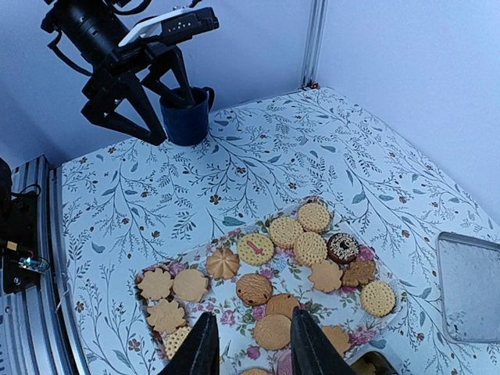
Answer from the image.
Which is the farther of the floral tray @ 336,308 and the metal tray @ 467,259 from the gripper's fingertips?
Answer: metal tray
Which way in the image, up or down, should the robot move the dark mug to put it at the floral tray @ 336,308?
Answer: down
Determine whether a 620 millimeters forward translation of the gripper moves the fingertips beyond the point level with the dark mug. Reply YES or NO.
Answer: YES
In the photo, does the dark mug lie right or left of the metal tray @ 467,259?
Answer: left
